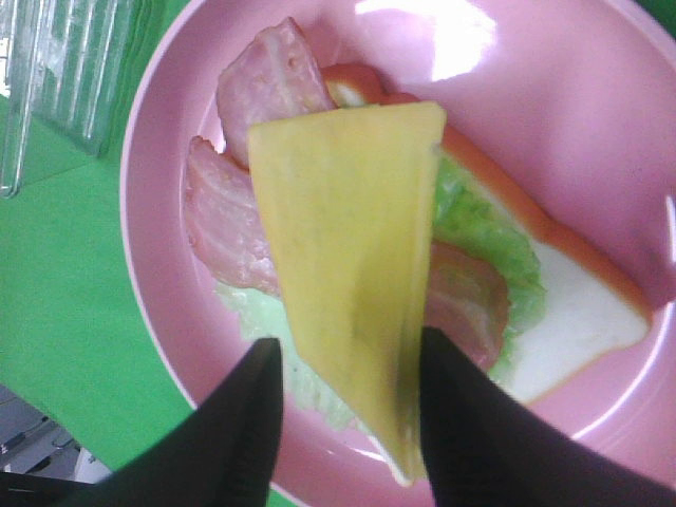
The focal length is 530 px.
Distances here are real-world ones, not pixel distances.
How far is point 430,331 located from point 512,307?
0.163ft

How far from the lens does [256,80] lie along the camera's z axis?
0.590ft

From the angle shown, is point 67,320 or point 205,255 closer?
point 205,255

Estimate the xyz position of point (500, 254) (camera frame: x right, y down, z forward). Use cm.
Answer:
(4.7, 0.6, 15.2)

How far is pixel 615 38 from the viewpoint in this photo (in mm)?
129

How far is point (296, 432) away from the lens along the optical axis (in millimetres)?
226

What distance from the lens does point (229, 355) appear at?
23.0 centimetres

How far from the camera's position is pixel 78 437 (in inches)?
13.27

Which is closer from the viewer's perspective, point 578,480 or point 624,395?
point 578,480

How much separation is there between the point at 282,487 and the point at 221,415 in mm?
151

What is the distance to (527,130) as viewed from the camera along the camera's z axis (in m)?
0.161

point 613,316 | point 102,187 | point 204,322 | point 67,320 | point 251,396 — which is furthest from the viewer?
point 67,320

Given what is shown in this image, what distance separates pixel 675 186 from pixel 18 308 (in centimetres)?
34.3

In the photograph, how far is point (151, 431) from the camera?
0.299 metres

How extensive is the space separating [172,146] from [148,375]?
13.9cm

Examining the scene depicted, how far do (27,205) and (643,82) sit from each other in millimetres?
292

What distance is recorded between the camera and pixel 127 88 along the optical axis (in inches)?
9.27

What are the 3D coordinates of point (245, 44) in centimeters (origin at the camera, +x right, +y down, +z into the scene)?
(-3.3, -6.7, 18.8)

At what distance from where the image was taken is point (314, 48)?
180mm

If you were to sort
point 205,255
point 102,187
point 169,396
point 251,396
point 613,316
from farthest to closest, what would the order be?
1. point 169,396
2. point 102,187
3. point 205,255
4. point 613,316
5. point 251,396

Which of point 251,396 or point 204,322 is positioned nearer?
point 251,396

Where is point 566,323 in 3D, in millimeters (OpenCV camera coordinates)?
(66, 26, 154)

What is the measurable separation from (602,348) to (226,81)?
14.9cm
